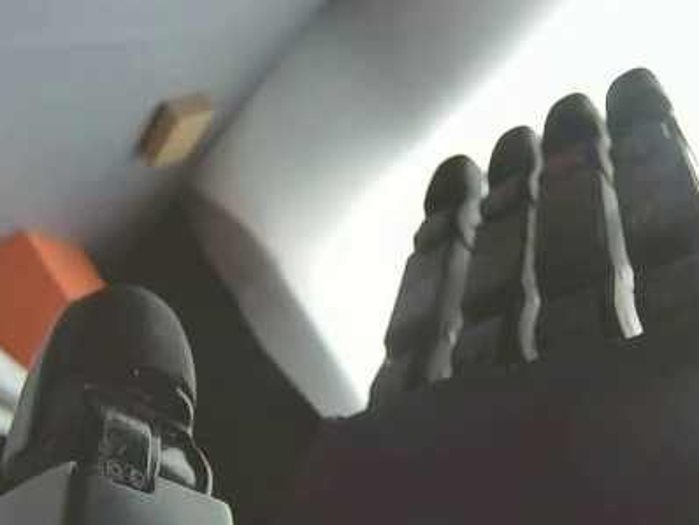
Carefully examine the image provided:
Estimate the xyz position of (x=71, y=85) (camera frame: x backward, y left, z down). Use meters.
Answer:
(-0.333, 0.143, -0.093)

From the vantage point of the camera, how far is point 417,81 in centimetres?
41.6

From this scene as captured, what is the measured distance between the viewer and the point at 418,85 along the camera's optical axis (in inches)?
16.44

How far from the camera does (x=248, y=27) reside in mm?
382

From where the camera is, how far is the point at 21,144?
1.191ft

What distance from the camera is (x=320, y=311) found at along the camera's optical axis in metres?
0.586

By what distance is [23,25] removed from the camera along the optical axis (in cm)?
27.3

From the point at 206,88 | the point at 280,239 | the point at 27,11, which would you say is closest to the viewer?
the point at 27,11

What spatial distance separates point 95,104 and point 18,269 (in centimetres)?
18.1

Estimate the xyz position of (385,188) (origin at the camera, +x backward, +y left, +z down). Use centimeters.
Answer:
(-48.0, -3.0, -6.1)

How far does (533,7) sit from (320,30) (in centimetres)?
15.4

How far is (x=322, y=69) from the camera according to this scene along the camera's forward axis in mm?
447

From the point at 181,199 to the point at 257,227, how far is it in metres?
0.111

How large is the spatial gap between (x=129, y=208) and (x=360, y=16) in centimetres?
28.5

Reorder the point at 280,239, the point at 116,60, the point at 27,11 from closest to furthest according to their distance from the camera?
1. the point at 27,11
2. the point at 116,60
3. the point at 280,239

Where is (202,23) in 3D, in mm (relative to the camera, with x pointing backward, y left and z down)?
(-348, 81, -134)

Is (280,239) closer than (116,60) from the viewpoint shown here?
No

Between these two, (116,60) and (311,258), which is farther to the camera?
(311,258)

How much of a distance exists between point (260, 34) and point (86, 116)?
118mm

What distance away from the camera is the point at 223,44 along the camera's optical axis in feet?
1.263

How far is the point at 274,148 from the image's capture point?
0.508 meters

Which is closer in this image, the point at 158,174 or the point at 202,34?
the point at 202,34

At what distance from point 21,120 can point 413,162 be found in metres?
0.250
